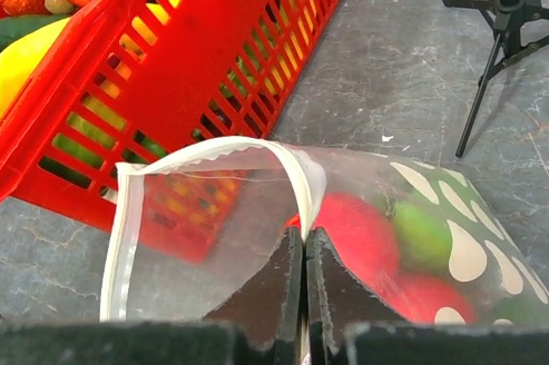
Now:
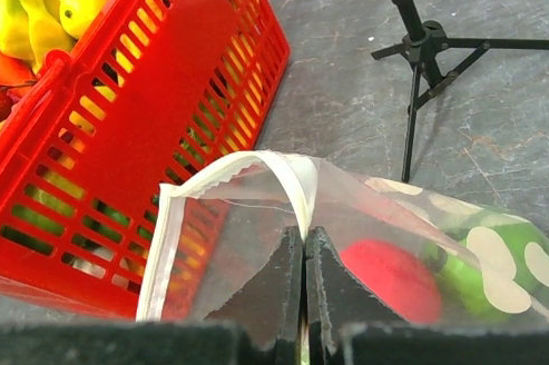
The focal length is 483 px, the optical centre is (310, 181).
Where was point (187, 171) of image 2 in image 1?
[227, 105]
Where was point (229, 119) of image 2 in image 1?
[279, 49]
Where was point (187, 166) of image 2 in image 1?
[230, 97]
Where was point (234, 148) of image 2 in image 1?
[278, 81]
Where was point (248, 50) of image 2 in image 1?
out of view
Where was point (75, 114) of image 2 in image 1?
[125, 36]
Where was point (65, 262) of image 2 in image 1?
[102, 195]
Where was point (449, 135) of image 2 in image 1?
[514, 114]
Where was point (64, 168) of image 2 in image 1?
[107, 96]
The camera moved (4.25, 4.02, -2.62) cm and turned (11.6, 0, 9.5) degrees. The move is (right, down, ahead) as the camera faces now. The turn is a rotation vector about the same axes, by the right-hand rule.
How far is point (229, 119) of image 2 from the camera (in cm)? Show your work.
Match in image 1: (279, 49)
Lens distortion: small
With the camera's turn undone = (279, 49) rotated by (-11.6, 0, -9.5) degrees = (267, 156)
Disparity in x = 267 - 229 = 38 px
Pixels from centre = 267 - 310 = -43 px
Depth = (focal length * move right - pixels from centre * move ahead) / disparity = (483 * 4.25 - (-43) * (-2.62)) / 38 = (2052.75 - 112.66) / 38 = 1940.09 / 38 = 51.1 cm
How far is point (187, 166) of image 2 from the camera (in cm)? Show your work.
Match in image 1: (230, 97)
Lens distortion: small
With the camera's turn undone = (230, 97) rotated by (-11.6, 0, -9.5) degrees = (226, 209)
Disparity in y = 209 - 166 = 43 px
Pixels from centre = 209 - 181 = 28 px
Depth = (focal length * move down - pixels from centre * move ahead) / disparity = (483 * 4.02 - 28 * (-2.62)) / 43 = (1941.66 - (-73.36)) / 43 = 2015.02 / 43 = 46.9 cm
